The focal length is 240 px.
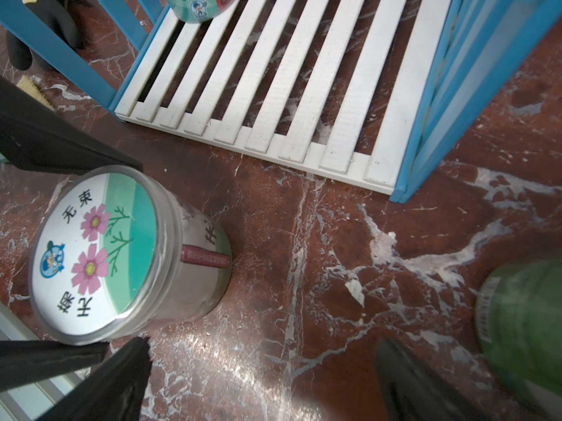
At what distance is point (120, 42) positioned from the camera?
29.8cm

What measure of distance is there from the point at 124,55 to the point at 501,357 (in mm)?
432

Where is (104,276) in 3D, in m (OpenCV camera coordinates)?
(-0.083, 0.029, 0.104)

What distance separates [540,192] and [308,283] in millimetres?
153

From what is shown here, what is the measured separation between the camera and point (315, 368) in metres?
0.154

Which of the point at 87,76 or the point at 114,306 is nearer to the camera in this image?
the point at 114,306

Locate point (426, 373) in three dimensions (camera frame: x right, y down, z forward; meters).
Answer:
(0.044, 0.047, 0.077)

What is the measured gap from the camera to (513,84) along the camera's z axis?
0.182 metres

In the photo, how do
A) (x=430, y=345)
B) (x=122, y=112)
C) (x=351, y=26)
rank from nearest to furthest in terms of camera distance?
(x=430, y=345), (x=351, y=26), (x=122, y=112)

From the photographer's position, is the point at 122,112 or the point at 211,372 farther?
the point at 122,112

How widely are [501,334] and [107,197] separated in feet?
0.682

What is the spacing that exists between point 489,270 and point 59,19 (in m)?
0.542

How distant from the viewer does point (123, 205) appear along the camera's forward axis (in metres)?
0.113

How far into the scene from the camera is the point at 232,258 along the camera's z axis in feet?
0.606

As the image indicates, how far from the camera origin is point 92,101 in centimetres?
27.6

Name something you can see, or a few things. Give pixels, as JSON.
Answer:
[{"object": "green-labelled jar", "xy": [546, 328]}]

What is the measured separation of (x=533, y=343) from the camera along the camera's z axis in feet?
0.350

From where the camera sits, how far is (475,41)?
0.344 ft
